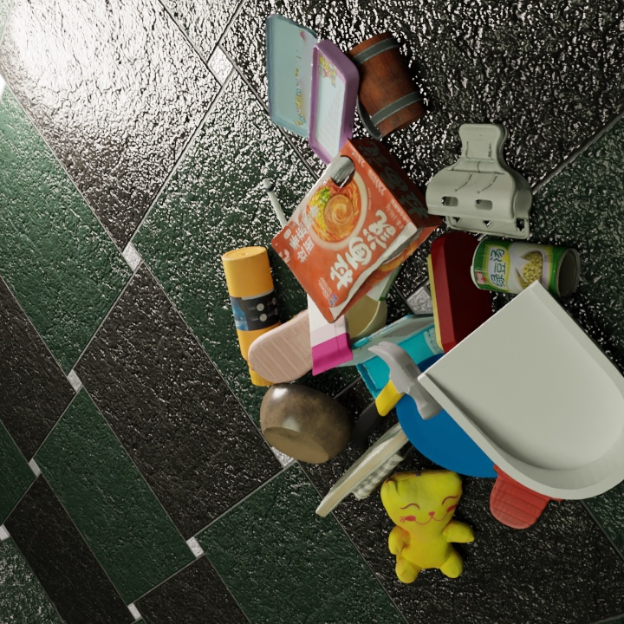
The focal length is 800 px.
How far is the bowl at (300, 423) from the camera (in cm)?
132.2
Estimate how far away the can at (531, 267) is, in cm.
99.5
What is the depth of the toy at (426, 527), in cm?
125.5
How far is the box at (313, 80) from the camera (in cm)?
107.8
